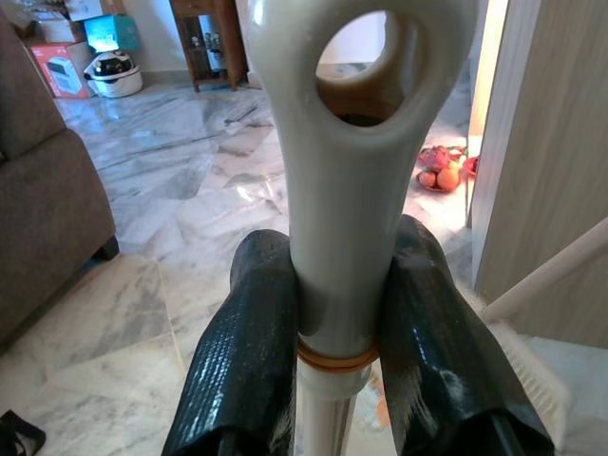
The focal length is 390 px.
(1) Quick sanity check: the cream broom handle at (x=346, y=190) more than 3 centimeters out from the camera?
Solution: Yep
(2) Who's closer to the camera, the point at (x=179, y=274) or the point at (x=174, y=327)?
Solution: The point at (x=174, y=327)
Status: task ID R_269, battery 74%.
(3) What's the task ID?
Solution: The task ID is R_269.
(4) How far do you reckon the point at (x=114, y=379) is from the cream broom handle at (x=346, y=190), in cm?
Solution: Roughly 109 centimeters
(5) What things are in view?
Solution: Cream handle, black gripper fingers, brown sofa, wooden cabinet, boxes, white appliance, reddish round items, brush with a pole
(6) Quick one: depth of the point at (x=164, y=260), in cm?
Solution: Roughly 131 centimeters
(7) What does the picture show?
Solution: A gripper with two black fingers holds a cream handle with a hole in its top, above a marble-look floor in a home.
